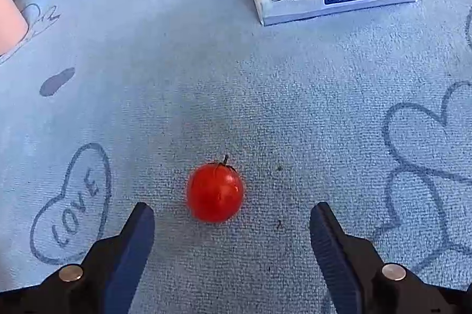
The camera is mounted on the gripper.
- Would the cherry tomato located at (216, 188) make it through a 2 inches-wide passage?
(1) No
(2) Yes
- (2)
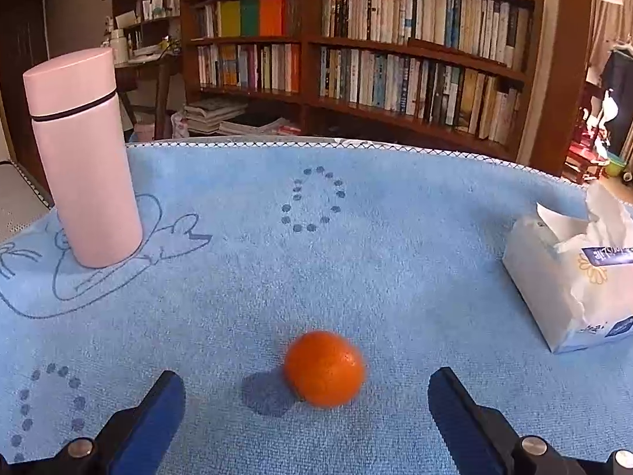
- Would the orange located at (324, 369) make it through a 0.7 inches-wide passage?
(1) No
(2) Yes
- (1)
